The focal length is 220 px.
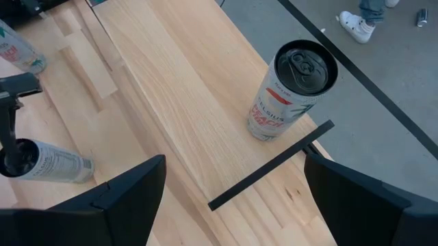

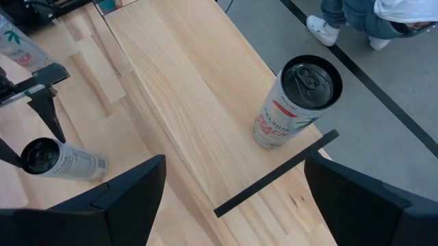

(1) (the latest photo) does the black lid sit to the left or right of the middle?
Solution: Left
